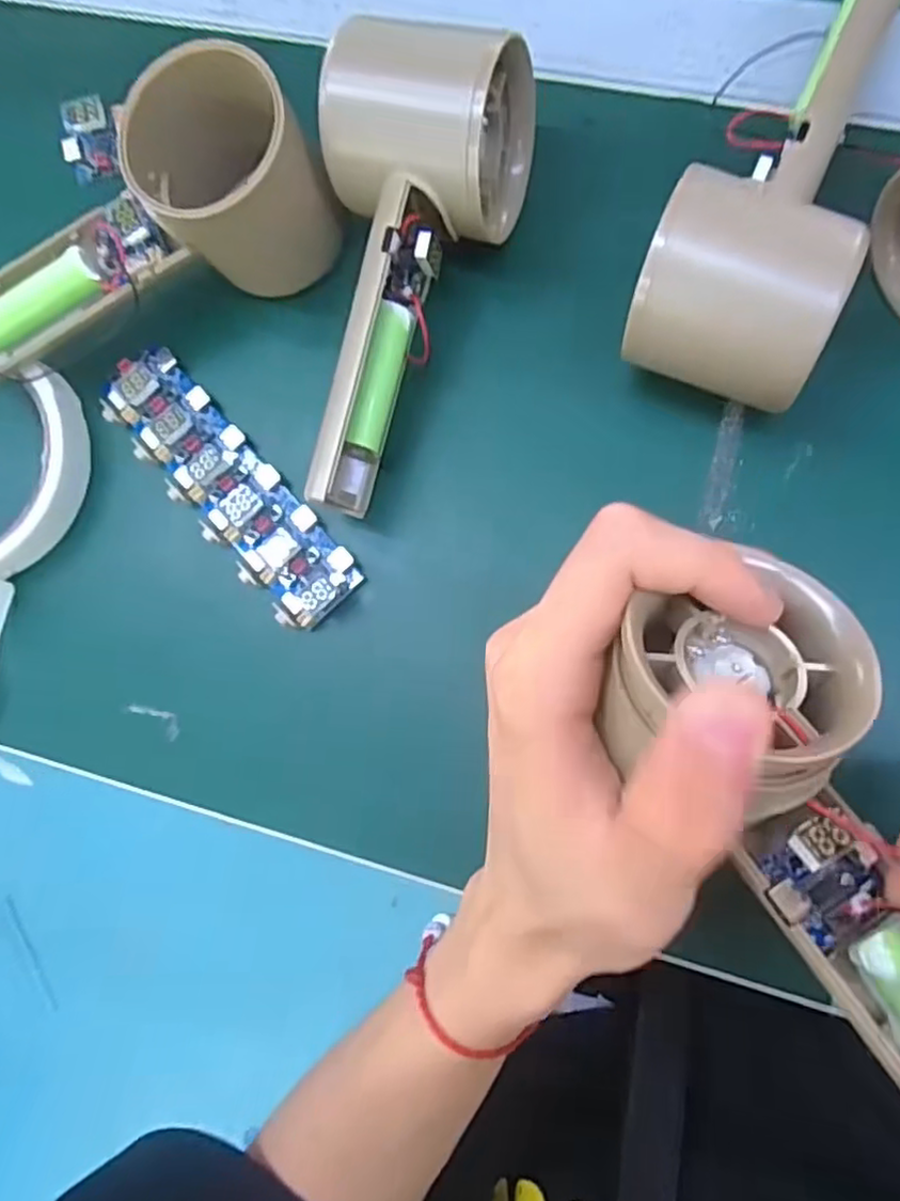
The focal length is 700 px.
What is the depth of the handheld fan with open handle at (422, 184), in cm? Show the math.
Endpoints: (376, 17), (361, 518)
True span: about 16.9 cm
Span in the image = sqrt((376 - 361)^2 + (518 - 17)^2) = 501 px
Depth = focal length * true span / span in the image = 700 * 16.9 / 501 = 23.6 cm
